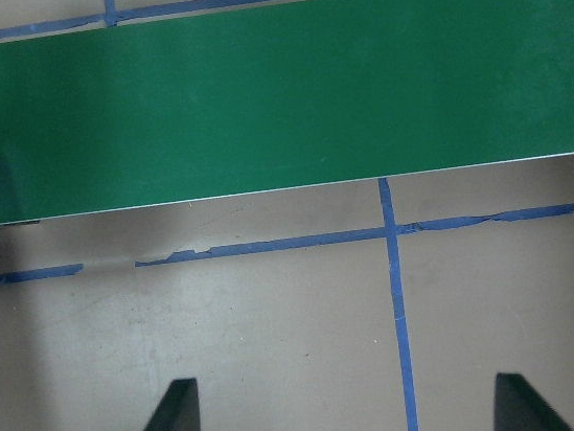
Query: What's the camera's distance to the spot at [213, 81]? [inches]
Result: The depth is 15.8 inches.
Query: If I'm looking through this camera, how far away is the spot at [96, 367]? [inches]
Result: 19.4 inches, roughly.
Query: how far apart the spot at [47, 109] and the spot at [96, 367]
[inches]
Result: Roughly 10.0 inches in a straight line.
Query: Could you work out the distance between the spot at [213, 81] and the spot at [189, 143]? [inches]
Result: Roughly 2.2 inches in a straight line.
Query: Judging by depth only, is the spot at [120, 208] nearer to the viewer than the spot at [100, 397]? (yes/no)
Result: Yes.
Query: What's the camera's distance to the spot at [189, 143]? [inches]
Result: Estimated at 15.9 inches.
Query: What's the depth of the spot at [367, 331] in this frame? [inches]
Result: Estimated at 18.5 inches.
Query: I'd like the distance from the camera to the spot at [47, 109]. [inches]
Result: Approximately 16.3 inches.
